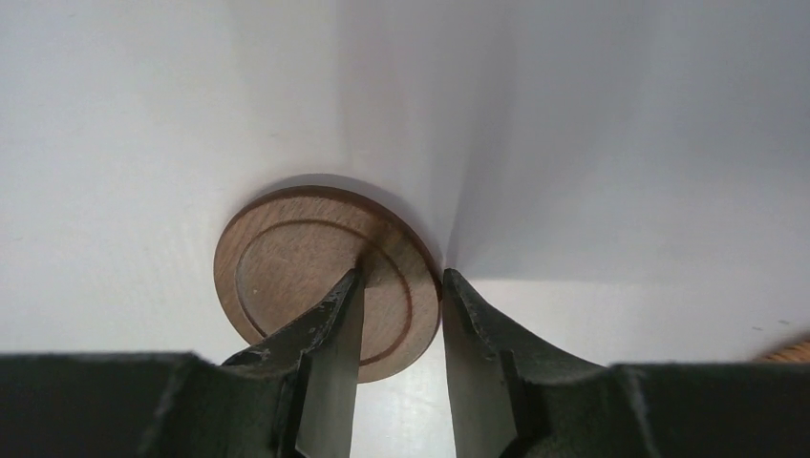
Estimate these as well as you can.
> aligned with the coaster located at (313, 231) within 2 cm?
no
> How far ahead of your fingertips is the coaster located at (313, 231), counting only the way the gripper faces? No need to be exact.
1 cm forward.
